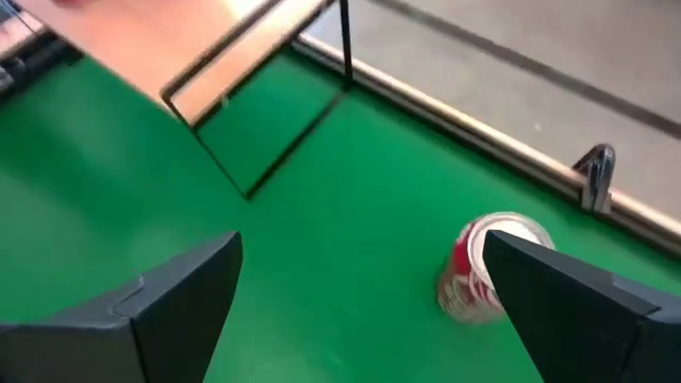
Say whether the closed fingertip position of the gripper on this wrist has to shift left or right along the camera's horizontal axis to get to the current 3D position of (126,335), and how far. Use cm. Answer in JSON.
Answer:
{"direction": "left", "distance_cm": 4.6}

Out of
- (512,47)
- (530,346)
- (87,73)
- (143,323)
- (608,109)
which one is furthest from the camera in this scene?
(512,47)

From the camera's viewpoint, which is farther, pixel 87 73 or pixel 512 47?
pixel 512 47

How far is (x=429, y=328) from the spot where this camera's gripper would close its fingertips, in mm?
262

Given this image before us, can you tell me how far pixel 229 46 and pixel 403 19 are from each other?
1.67 m

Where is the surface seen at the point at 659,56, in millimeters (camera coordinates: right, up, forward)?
(1364, 581, 1466)

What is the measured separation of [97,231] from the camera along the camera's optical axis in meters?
0.43

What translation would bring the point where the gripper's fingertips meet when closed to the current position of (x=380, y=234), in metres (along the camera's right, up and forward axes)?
(0.034, -0.028, 0.275)

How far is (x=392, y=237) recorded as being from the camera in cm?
38.1

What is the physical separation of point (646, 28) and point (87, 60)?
6.948ft

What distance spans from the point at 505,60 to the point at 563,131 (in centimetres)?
42.7

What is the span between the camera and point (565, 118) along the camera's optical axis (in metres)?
1.36

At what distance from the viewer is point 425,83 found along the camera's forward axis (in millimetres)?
1527

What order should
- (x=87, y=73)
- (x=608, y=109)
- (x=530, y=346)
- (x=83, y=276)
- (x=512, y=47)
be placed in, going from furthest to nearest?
1. (x=512, y=47)
2. (x=608, y=109)
3. (x=87, y=73)
4. (x=83, y=276)
5. (x=530, y=346)

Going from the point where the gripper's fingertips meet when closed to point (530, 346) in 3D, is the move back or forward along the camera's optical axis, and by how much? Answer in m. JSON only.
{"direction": "back", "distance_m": 0.023}

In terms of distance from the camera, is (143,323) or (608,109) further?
(608,109)

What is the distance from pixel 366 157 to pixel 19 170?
1.642 ft

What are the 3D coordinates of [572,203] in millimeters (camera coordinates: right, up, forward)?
(250, -12, 368)

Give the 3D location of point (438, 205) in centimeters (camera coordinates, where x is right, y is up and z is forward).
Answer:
(11.2, -1.5, 39.1)

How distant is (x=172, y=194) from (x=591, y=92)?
1637 mm

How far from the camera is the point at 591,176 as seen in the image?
349 millimetres

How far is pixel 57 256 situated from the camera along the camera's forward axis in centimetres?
42.0

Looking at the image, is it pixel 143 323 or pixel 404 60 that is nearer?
pixel 143 323

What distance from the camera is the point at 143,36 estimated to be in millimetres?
358

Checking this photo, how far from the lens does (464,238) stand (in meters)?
0.25

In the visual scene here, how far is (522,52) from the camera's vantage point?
157.1 centimetres

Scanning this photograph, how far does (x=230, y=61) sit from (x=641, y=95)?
1725mm
